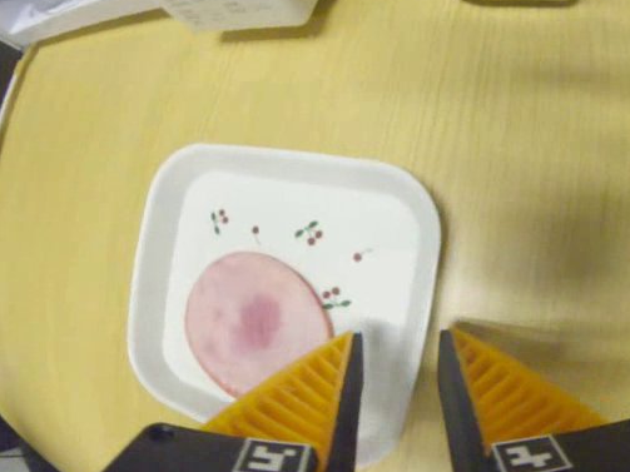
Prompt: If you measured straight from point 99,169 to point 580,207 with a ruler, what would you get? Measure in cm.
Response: They're about 27.9 centimeters apart.

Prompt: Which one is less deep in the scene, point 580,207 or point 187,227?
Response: Point 580,207 is the nearer one.

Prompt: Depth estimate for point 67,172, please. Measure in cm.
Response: That's 26.3 centimeters.

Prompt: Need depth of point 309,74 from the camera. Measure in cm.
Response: Its depth is about 18.5 centimeters.

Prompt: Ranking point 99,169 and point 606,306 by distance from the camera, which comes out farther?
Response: point 99,169

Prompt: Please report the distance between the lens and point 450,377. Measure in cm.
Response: About 11.4 centimeters from the camera.

